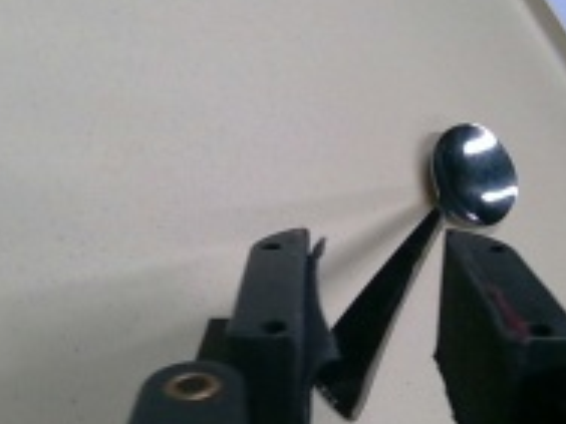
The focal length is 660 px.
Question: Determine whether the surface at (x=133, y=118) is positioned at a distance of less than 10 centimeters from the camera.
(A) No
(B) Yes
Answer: A

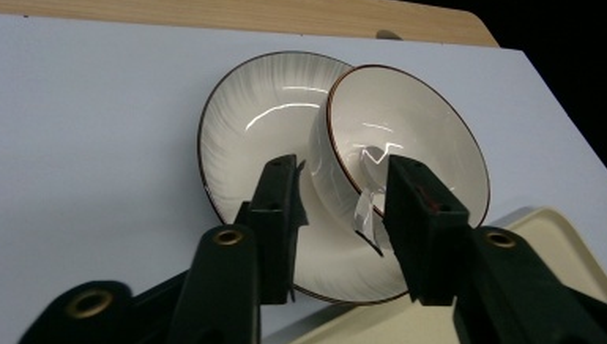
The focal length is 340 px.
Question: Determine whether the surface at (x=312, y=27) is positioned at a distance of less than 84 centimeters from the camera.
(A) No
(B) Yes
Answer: B

